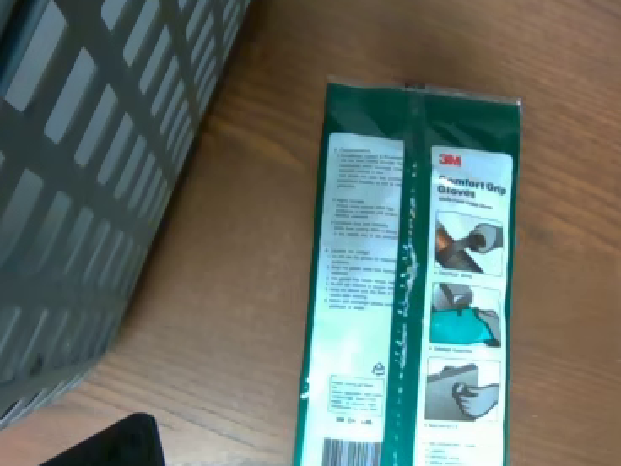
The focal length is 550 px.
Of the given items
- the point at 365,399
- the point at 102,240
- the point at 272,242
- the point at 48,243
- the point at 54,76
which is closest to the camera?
the point at 54,76

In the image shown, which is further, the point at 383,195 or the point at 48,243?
the point at 383,195

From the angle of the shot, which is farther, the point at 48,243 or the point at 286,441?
the point at 286,441

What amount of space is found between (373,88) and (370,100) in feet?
0.03

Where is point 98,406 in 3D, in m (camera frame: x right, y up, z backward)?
(-0.124, -0.104, -0.346)

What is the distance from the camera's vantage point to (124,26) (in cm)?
17.7

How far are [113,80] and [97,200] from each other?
47mm

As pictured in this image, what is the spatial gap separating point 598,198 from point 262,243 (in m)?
0.24

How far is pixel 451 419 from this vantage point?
0.33 metres

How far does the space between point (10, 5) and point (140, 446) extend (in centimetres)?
9.0

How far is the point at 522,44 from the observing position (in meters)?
0.40

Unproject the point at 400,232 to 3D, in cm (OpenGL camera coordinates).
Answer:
(5.9, 0.0, -35.3)

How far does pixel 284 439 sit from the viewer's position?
34.2 centimetres

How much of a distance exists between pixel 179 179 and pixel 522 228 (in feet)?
0.77

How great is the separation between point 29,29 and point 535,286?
32.9 cm

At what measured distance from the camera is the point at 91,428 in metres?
0.34

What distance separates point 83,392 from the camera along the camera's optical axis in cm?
34.6

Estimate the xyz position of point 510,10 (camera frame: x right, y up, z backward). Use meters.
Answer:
(0.153, 0.170, -0.406)

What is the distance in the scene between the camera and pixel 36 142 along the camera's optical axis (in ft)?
0.50

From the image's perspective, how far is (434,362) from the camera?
33.5cm

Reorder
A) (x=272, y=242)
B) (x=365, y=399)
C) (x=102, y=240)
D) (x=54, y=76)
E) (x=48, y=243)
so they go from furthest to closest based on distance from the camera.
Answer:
(x=272, y=242), (x=365, y=399), (x=102, y=240), (x=48, y=243), (x=54, y=76)

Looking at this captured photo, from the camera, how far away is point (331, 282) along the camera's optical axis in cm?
34.9
